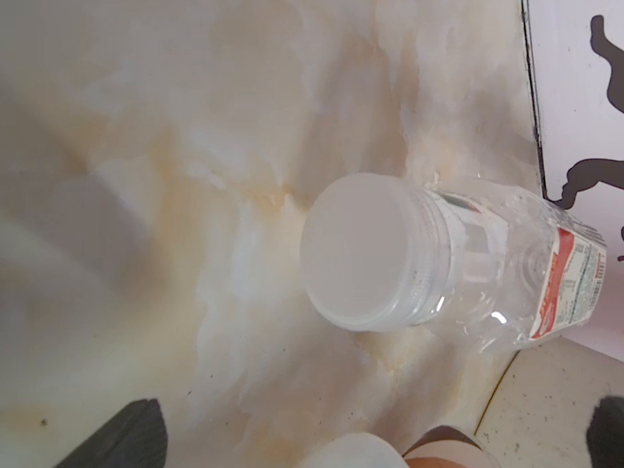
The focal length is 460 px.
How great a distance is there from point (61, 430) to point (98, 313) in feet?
0.087

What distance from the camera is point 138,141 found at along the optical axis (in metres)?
0.109

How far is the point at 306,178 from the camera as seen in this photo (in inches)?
5.87

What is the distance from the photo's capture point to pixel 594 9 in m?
0.233

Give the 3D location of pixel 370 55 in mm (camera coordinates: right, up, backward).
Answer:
(20, 58, -150)

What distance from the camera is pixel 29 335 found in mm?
109

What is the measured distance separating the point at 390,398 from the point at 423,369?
0.096 feet

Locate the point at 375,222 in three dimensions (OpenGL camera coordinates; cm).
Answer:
(1.8, 0.3, -12.2)

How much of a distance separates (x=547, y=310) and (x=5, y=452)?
169mm

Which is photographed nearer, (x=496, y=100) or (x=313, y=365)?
(x=313, y=365)

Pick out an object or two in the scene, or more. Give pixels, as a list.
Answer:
- white-capped clear bottle (449, 267)

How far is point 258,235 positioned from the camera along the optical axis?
14.3 centimetres

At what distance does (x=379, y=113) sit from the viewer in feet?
0.535

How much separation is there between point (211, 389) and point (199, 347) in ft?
0.055

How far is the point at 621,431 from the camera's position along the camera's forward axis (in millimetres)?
84

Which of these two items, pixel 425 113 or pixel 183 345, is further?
pixel 425 113

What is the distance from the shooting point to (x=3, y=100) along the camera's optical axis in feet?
0.295

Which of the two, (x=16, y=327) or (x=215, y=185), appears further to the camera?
(x=215, y=185)
